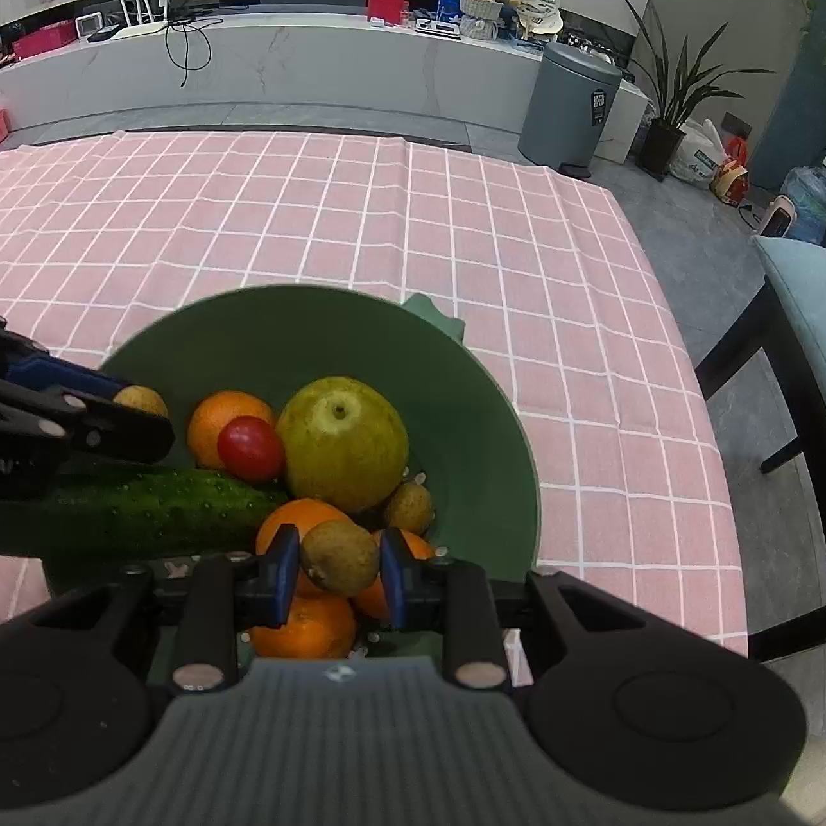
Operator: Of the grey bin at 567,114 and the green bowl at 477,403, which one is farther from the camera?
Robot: grey bin
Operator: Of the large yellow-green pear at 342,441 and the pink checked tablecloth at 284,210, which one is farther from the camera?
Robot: pink checked tablecloth
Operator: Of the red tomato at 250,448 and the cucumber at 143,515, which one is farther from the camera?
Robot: red tomato
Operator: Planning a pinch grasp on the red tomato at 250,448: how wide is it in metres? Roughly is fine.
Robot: 0.03
